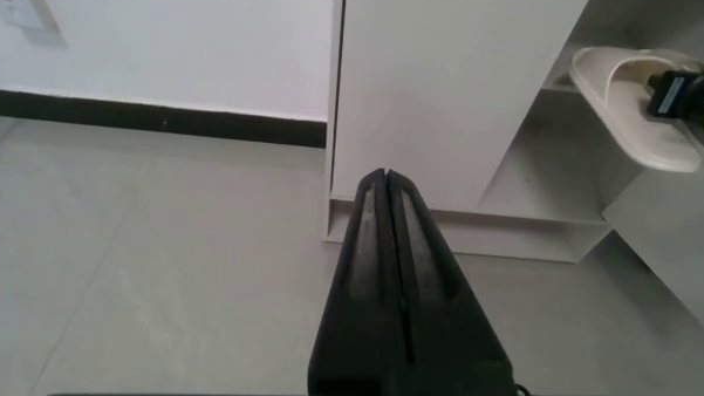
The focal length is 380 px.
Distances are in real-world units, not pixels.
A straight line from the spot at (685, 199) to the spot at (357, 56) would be 52.8 centimetres long.
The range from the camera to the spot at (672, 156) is 38.0 centimetres.
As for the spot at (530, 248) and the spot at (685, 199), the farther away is the spot at (530, 248).
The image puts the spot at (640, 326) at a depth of 73.4 centimetres.
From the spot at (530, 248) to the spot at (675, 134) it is 43.6 centimetres.
